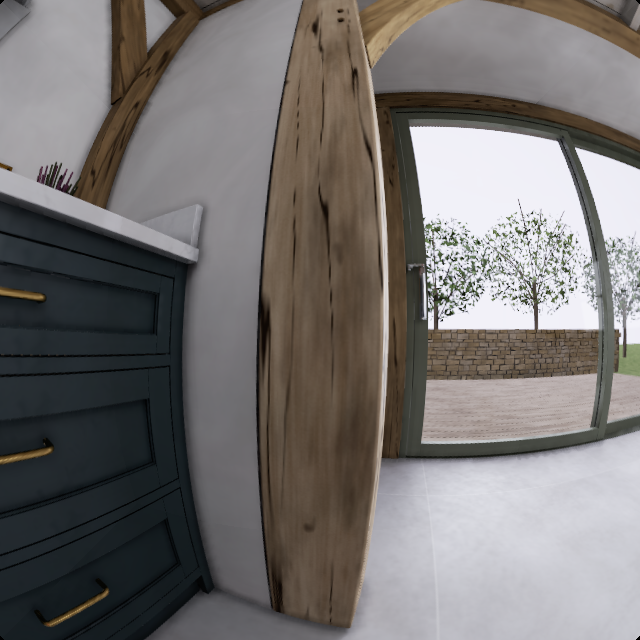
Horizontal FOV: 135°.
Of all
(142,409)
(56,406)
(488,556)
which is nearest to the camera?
(56,406)

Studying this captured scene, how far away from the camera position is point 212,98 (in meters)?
0.575

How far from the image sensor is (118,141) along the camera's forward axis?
0.651 metres

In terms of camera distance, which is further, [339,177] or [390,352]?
[390,352]

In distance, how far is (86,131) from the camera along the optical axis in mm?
569

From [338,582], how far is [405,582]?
13.77 inches

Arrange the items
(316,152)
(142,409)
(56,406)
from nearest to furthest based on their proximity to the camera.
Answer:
(56,406), (142,409), (316,152)

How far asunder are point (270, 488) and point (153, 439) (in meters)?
0.240

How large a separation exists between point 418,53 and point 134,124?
74.44 inches

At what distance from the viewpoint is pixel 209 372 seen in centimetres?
48.8

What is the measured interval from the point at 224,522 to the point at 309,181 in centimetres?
73.3

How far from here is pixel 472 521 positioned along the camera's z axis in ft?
2.481

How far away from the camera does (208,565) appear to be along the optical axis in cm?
47.2

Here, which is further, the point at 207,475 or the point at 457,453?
the point at 457,453

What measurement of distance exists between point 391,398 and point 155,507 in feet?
4.475

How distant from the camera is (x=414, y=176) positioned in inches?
62.38

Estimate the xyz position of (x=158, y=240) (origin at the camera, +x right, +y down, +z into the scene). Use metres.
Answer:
(-0.284, -0.140, 0.404)

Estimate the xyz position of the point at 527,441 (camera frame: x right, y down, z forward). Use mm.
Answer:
(1331, 779, 1256)

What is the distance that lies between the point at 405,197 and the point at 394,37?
3.520ft

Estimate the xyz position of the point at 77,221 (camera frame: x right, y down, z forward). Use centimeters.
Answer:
(-33.8, -13.7, 25.2)

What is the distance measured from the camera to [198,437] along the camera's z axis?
1.603 ft

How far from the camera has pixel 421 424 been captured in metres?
1.476

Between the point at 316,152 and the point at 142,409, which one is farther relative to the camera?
the point at 316,152
